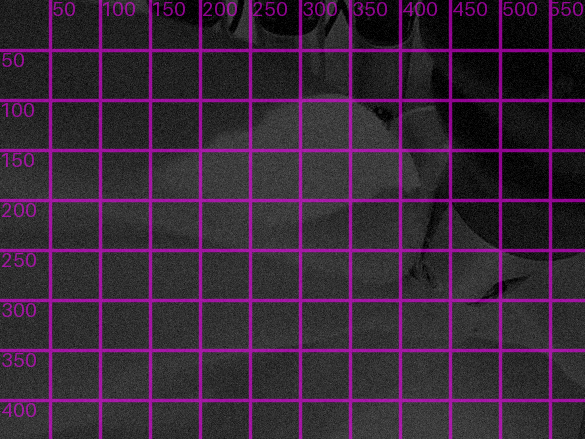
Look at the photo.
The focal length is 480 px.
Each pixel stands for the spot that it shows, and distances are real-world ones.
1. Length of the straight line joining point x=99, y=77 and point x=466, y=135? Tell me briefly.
5.1cm or so.
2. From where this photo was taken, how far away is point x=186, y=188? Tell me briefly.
Its depth is about 7.5cm.
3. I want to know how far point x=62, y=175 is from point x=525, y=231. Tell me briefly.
The distance is about 6.9cm.
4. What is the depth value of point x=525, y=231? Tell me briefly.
Somewhere near 7.1cm.
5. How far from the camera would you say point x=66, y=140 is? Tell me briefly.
6.7cm, roughly.
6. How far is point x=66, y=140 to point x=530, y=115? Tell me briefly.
Close to 5.9cm.
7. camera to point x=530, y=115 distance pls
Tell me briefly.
5.4cm from the camera.
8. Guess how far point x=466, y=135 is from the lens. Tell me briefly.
Around 6.6cm.
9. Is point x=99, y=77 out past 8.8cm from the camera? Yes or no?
no
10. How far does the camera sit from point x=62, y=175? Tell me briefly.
Depth: 7.1cm.
